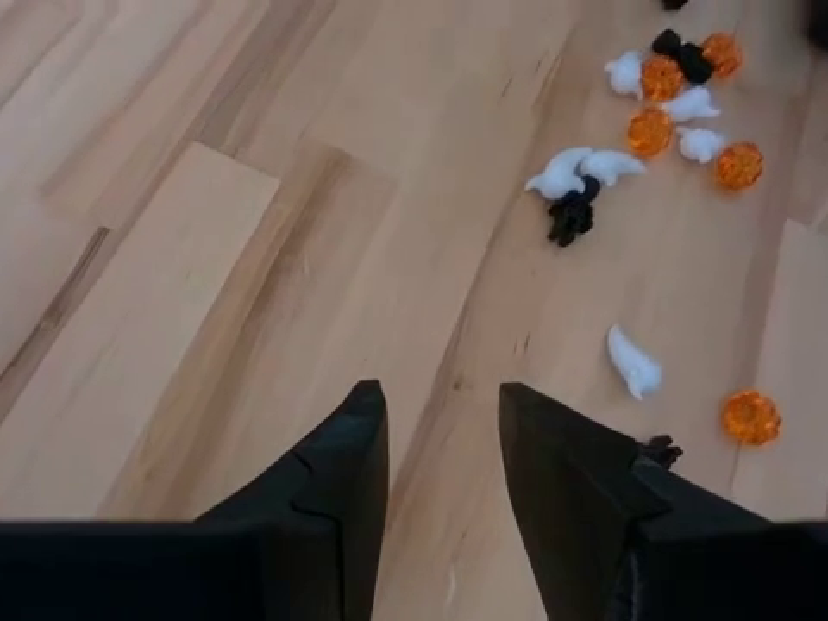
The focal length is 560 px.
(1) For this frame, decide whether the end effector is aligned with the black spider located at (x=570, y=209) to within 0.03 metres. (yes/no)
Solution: no
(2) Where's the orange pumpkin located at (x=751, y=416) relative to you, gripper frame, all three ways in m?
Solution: 0.141 metres to the right, 0.069 metres down and 0.117 metres forward, gripper frame.
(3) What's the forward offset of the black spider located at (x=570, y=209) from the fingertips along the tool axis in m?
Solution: 0.155 metres.
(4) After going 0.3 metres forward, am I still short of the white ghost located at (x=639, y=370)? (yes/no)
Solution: no
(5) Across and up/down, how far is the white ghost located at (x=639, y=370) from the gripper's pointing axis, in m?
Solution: In the end effector's frame, pointing the fingers straight at the white ghost located at (x=639, y=370) calls for a shift of 0.089 metres to the right and 0.047 metres down.
